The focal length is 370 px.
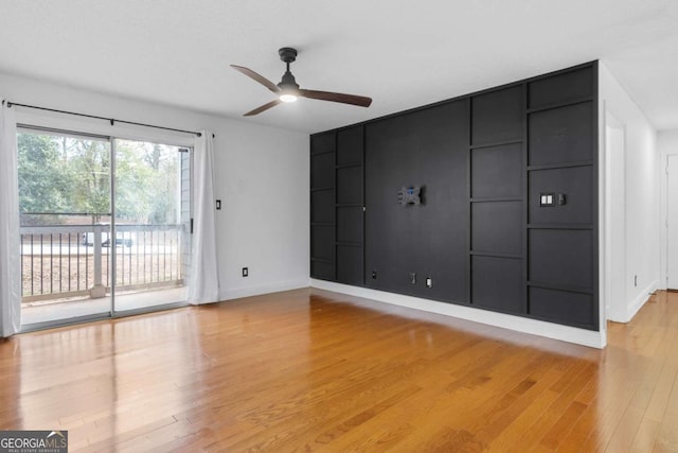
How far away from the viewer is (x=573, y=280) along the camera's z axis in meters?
3.52

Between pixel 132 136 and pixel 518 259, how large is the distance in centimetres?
471

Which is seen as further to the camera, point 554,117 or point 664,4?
point 554,117

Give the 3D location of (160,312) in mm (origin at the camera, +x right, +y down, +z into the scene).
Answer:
(-2279, 1096, 4715)

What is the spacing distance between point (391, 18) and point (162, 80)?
252 cm

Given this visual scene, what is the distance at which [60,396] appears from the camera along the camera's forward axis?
8.13ft

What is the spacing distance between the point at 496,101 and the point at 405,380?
312 centimetres

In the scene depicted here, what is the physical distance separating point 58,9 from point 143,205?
8.49 feet

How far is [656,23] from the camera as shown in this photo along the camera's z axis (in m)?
2.71

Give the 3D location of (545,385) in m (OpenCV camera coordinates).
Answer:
(1.47, 1.13, 2.63)

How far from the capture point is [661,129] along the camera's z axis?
6.04m

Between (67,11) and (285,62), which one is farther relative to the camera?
(285,62)

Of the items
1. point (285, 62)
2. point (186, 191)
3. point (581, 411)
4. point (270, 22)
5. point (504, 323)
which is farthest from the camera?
point (186, 191)

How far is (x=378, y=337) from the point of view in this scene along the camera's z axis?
371 cm

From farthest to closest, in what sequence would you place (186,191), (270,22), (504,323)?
(186,191), (504,323), (270,22)

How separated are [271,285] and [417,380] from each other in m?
3.64

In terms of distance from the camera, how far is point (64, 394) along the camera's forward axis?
2506mm

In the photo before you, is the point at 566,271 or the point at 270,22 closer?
the point at 270,22

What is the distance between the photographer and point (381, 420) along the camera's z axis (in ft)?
7.18

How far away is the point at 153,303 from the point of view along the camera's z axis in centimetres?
483

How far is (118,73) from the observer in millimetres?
3686

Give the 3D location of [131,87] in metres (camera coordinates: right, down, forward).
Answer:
(-2.29, -1.53, 4.08)

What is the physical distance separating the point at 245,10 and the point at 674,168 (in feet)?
22.7
